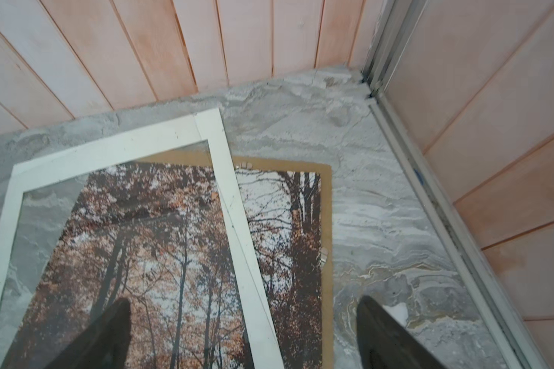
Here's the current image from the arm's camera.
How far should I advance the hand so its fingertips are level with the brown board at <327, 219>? 16.2 centimeters
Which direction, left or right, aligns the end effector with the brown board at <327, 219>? Right
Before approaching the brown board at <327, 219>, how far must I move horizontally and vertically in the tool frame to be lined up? 9.6 centimeters right, then 8.7 centimeters down
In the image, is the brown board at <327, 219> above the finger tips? Yes
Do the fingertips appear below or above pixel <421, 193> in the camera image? Below
